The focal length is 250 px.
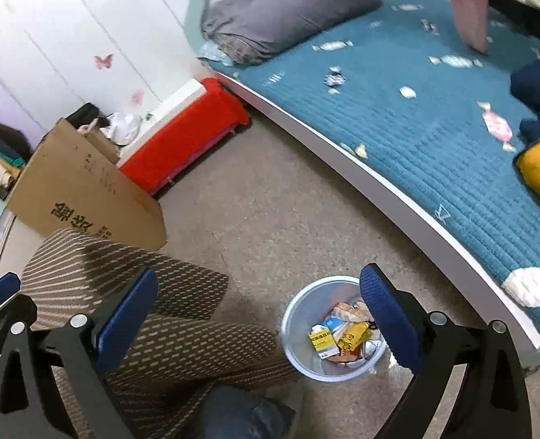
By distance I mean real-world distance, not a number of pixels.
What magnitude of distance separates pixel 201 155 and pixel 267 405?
147.1cm

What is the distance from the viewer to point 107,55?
105.1 cm

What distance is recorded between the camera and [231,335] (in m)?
0.357

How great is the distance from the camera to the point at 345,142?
21.24 inches

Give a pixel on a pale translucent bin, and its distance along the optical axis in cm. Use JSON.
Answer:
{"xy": [293, 314], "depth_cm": 58.2}

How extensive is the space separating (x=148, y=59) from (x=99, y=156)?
2.303ft

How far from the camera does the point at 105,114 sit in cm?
128.7

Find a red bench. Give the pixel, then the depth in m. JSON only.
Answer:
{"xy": [184, 135], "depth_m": 1.320}

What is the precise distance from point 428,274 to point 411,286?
2.66 inches

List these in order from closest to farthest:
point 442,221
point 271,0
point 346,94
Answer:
point 442,221
point 346,94
point 271,0

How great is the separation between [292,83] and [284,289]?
720 millimetres

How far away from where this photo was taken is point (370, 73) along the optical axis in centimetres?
62.0

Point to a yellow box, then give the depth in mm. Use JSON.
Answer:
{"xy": [322, 341], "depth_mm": 632}

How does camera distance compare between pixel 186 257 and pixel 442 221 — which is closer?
pixel 442 221

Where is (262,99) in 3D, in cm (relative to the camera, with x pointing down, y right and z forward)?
(-44.6, -2.7, 86.2)

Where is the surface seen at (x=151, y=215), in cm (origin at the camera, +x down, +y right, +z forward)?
(-1.4, -64.9, 127.4)

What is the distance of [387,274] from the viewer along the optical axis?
752 mm

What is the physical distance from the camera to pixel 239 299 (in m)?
0.943

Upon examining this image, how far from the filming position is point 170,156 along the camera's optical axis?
4.457 feet

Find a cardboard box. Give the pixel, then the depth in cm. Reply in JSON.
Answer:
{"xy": [86, 189], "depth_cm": 90.6}

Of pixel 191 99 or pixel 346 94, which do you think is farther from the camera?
pixel 191 99
